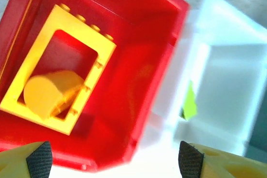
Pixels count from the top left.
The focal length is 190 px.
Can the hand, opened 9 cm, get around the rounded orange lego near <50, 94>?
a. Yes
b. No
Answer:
a
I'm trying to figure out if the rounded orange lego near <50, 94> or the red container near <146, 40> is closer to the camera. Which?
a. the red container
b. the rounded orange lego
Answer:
b
